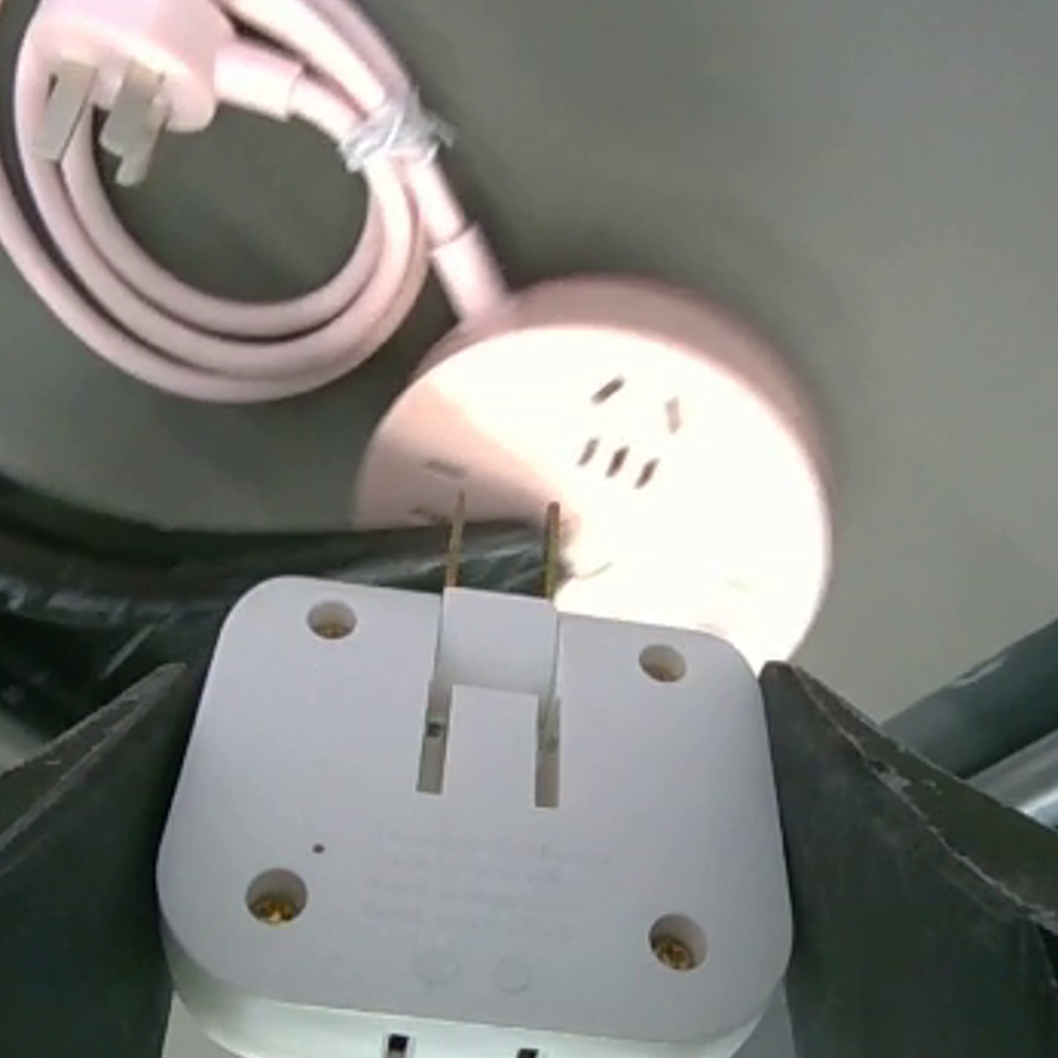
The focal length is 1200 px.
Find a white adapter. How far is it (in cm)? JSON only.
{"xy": [487, 698], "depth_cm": 13.6}
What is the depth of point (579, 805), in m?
0.13
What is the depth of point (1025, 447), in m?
0.26
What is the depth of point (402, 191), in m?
0.25
